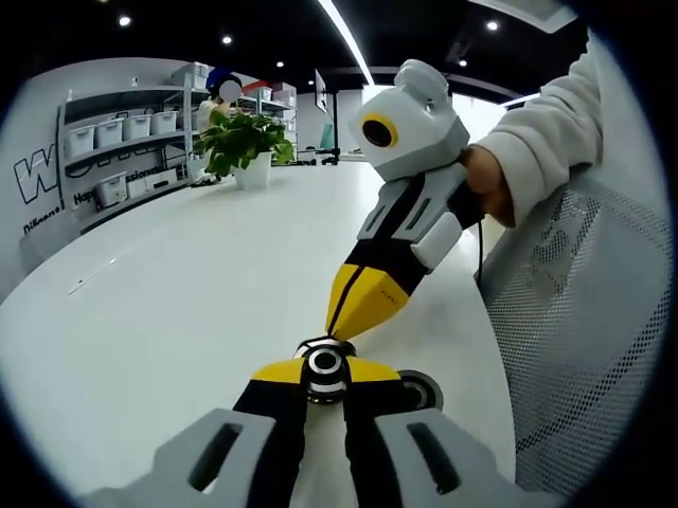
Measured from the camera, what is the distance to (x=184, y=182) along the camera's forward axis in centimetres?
190.0

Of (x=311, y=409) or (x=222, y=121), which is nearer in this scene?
(x=311, y=409)

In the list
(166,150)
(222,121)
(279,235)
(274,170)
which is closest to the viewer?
(279,235)

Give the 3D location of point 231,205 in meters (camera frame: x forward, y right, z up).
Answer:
(0.532, -0.270, 0.136)

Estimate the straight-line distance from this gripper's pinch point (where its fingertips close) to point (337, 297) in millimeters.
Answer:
40

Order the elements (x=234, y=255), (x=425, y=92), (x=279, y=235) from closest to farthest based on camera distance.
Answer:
(x=425, y=92) < (x=234, y=255) < (x=279, y=235)

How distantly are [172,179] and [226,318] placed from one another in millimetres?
2538

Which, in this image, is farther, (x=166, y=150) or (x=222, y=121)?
(x=166, y=150)

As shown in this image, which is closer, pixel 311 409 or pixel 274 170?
pixel 311 409

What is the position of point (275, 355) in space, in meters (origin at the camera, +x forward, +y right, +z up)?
(0.150, -0.043, -0.072)

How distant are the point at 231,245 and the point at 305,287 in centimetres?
16.7

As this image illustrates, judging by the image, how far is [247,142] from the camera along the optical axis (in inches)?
24.43

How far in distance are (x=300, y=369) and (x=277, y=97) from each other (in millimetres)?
4567

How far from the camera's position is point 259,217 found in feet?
1.41

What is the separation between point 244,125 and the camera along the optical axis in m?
0.60

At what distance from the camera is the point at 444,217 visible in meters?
0.11

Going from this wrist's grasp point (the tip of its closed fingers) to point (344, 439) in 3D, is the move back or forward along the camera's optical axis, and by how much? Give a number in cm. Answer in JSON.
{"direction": "back", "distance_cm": 2.1}

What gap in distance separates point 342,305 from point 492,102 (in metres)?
6.20

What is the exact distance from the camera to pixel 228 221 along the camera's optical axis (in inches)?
16.39

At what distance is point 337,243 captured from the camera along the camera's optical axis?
1.029 feet

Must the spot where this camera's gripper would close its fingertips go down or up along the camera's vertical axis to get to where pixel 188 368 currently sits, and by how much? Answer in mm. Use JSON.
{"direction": "down", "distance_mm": 26}

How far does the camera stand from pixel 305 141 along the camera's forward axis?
4.89 m

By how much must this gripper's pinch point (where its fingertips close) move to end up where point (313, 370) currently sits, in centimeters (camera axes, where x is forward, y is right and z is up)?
(0.2, -1.6, -0.7)

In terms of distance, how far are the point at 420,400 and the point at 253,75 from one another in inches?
192.39

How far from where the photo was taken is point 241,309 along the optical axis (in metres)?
0.19

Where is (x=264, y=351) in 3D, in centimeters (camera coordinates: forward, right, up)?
(15.2, -5.3, -7.1)

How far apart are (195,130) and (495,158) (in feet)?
8.92
